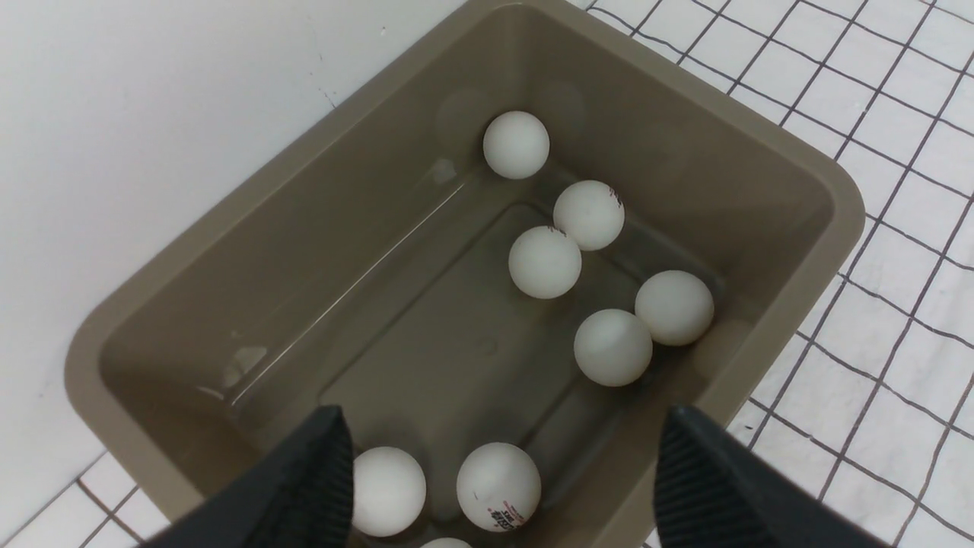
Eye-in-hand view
I'm wondering whether the plain ball at (674, 299) is less wide than 58 millimetres.

Yes.

What's the distance from my viewpoint to the box at (329, 297)?

393 millimetres.

What's the camera's distance to the plain ball at (674, 299)?

369 millimetres.

